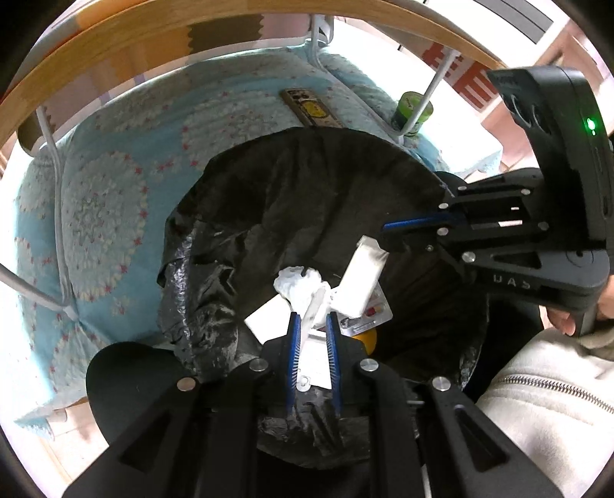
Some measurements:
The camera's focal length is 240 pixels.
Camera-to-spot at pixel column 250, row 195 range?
0.141 m.
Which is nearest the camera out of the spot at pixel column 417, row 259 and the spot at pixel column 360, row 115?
The spot at pixel column 417, row 259.
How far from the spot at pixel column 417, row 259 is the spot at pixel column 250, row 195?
0.164 m.
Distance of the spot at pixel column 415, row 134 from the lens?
0.429 m.
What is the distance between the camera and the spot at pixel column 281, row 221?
0.199 m.
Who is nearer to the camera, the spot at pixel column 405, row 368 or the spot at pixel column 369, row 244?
The spot at pixel column 369, row 244.
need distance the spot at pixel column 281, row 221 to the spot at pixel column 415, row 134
0.420 m.
